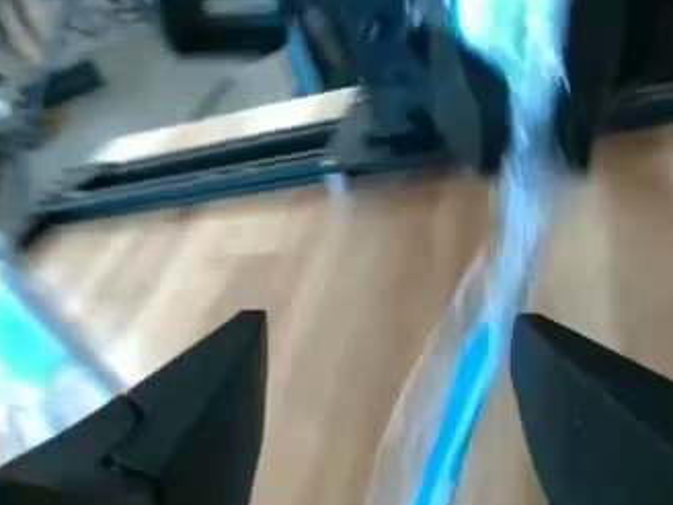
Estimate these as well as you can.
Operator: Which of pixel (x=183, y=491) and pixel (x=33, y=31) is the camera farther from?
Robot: Pixel (x=33, y=31)
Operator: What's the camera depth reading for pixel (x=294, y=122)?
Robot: 25.2 in
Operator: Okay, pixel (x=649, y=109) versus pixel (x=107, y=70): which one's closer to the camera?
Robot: Pixel (x=649, y=109)
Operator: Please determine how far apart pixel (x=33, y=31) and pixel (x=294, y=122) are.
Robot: 156.3 in
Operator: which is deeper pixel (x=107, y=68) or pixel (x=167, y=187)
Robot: Pixel (x=107, y=68)
